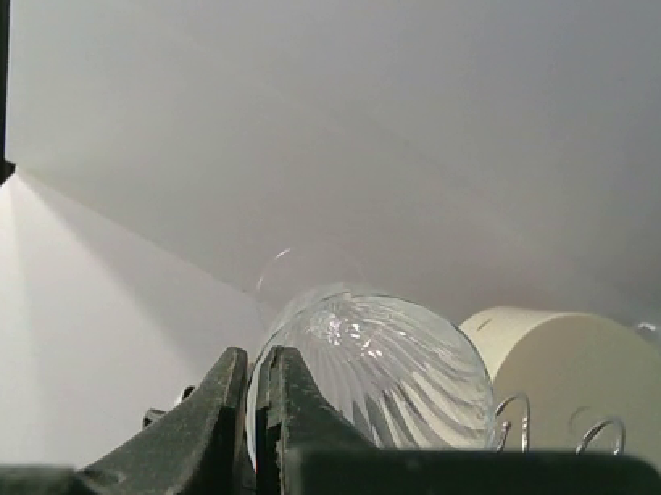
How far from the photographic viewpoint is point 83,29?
0.798 m

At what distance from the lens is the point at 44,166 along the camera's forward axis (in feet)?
3.257

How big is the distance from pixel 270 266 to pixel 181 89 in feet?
1.033

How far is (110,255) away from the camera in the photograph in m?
0.996

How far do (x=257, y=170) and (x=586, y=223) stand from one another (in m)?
0.425

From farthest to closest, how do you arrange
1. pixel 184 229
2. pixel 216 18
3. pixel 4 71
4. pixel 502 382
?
pixel 4 71
pixel 184 229
pixel 216 18
pixel 502 382

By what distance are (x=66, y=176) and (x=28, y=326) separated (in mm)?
252

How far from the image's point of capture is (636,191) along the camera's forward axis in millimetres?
725

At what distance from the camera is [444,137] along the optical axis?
2.496 ft

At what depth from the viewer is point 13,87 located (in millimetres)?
898

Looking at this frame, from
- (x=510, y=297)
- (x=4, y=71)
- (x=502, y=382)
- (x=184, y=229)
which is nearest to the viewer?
(x=502, y=382)

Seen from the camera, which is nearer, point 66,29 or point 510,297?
point 66,29

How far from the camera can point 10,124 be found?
951mm

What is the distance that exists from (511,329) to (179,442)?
2.148 ft

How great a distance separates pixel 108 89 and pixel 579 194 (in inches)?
24.18

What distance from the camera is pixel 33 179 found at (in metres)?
1.008

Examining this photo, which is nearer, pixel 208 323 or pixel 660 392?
pixel 660 392

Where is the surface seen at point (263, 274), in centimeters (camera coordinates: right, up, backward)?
(-10.9, -4.5, -102.2)

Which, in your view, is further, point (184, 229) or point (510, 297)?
point (184, 229)

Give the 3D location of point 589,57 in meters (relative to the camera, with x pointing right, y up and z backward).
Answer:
(0.252, 0.185, -0.645)

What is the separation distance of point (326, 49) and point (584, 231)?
0.377 m

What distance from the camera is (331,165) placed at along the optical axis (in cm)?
83.7

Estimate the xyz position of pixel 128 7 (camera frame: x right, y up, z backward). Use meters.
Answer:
(-0.242, 0.286, -0.757)
